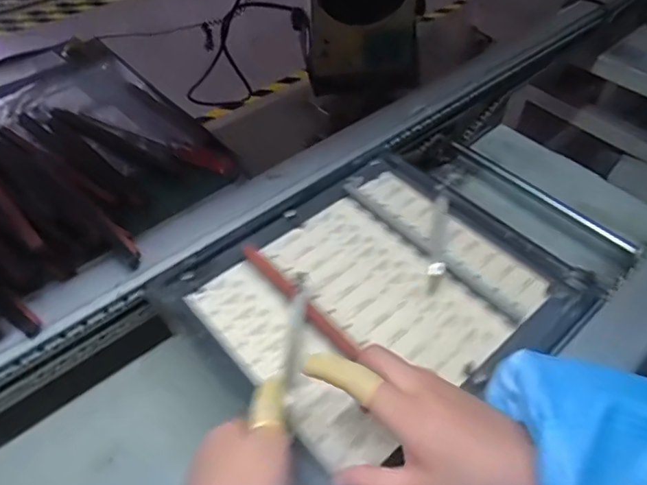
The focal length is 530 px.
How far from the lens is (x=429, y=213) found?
55.7 centimetres

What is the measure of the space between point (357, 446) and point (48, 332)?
27.2cm

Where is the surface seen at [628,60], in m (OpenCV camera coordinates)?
(0.537, -0.322, 0.943)

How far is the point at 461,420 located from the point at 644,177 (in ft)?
3.089

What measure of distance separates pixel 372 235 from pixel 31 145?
0.399 metres

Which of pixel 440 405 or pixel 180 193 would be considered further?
pixel 180 193

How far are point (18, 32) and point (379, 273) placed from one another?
223.8 centimetres

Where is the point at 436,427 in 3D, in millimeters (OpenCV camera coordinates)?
(65, 107, 328)

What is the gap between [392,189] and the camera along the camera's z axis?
0.588 metres

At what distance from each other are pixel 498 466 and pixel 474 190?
0.495m

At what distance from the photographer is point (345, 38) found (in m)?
0.714

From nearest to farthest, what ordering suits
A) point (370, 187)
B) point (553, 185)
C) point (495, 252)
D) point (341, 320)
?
point (341, 320), point (495, 252), point (370, 187), point (553, 185)

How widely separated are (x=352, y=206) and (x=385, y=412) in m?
0.256

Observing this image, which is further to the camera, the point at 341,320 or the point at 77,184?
the point at 77,184

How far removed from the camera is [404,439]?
1.087 feet

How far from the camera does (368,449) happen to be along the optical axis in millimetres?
405

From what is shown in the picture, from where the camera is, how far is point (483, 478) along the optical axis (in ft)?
1.042

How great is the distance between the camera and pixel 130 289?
0.486 m

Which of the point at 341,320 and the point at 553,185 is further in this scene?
the point at 553,185

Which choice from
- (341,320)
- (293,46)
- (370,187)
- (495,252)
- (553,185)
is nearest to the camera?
(341,320)

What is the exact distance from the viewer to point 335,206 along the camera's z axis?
0.554m

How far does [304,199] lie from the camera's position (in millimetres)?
552

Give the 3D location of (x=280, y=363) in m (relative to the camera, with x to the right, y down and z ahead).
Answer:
(-0.036, 0.097, 0.440)
